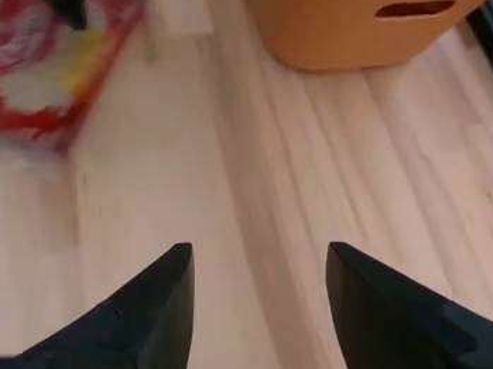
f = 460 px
For the tool tip to get to the red popcorn bag at (20, 85), move it 15.9 cm to the left, 0.4 cm up and 24.1 cm forward.
For the tool tip to get to the bin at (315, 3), move it 5.1 cm to the right, 5.9 cm up and 23.1 cm forward.
